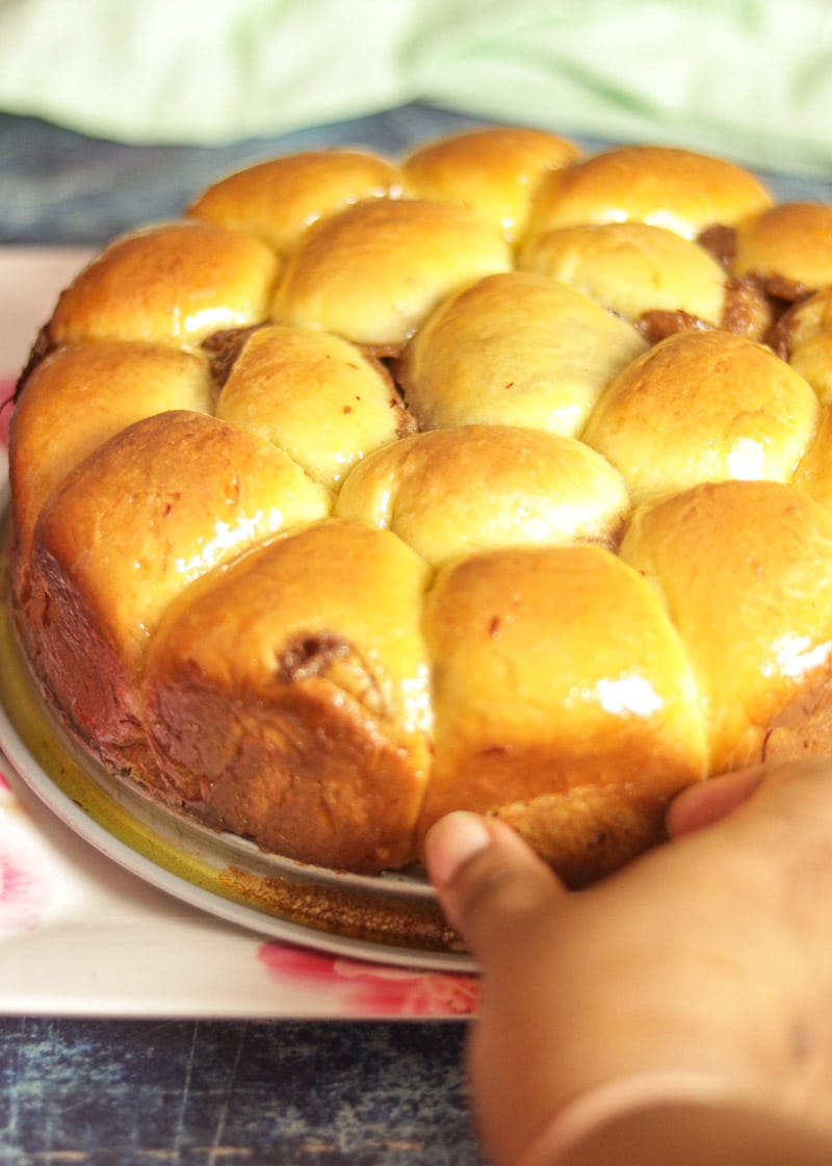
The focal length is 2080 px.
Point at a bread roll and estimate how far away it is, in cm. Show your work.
Pixel: (146, 554)
Opposite edges: (55, 697), (230, 428)
Apparent size = √((230 - 55)² + (697 - 428)²) = 321 px
Real size ≈ 5.8 cm
Depth = focal length · real size / apparent size = 2080 · 5.8 / 321 = 37.6 cm
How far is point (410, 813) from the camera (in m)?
0.355
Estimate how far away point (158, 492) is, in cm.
37.4
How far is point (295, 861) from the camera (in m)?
0.372
